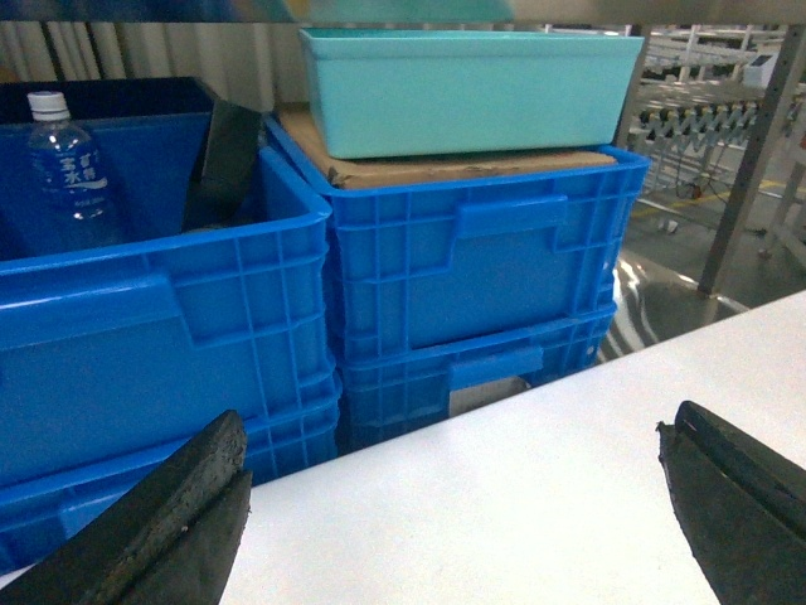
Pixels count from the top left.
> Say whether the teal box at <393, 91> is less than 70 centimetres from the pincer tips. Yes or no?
yes
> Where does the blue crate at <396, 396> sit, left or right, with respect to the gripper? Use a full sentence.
Relative to the end effector, the blue crate at <396, 396> falls on the left.
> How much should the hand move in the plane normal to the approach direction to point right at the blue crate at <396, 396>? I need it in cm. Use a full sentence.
It's 2.3 centimetres to the left and 24.7 centimetres down in the gripper's frame.
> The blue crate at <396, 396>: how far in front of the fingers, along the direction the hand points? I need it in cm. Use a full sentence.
The forward distance from the fingertips along the gripper's axis to the blue crate at <396, 396> is 30.7 centimetres.
